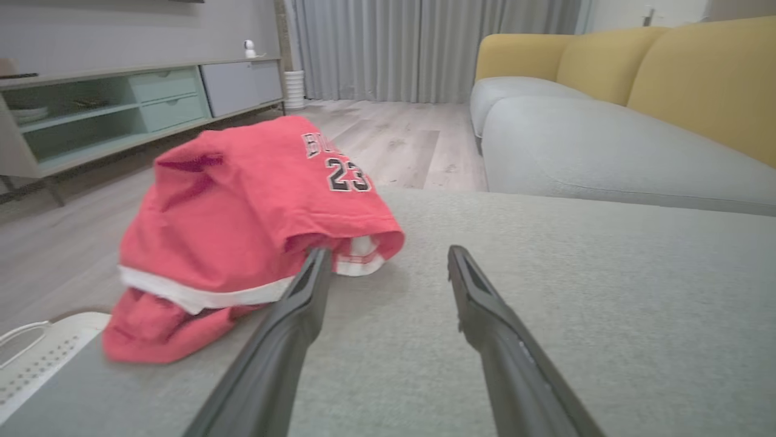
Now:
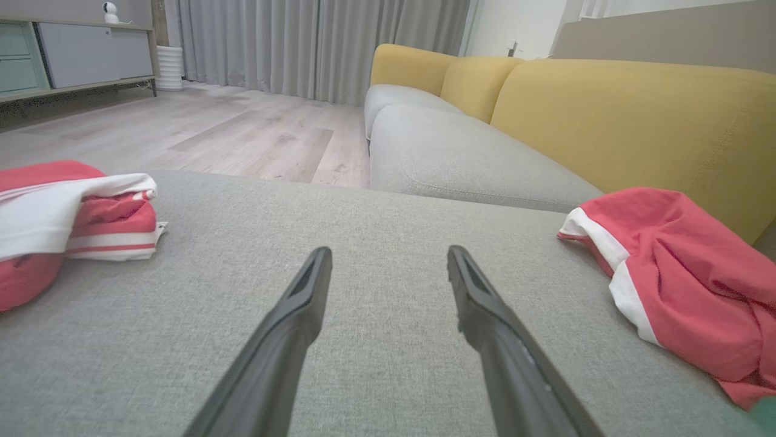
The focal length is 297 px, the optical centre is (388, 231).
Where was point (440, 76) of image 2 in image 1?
[555, 59]
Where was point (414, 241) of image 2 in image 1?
[602, 254]
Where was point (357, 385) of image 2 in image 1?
[596, 416]
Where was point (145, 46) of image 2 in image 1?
[276, 73]
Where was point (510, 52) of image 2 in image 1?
[646, 21]
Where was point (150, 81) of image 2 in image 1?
[280, 103]
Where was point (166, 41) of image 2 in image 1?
[291, 66]
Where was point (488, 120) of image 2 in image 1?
[625, 102]
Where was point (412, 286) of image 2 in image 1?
[620, 308]
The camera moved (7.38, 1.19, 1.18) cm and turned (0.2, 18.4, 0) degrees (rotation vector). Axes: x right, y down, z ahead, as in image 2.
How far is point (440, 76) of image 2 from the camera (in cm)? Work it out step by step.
Same point in image 1: (555, 59)
Lens distortion: small
With the camera's turn undone = (555, 59) rotated by (-0.2, -18.4, 0) degrees = (445, 80)
Parallax in x = 445 - 440 = 5 px, too small to triangulate
Depth by eye ≈ 252.5 cm
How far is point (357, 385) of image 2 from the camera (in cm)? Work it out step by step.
Same point in image 1: (596, 416)
Lens distortion: too large to triangulate
Depth by eye ≈ 16.7 cm
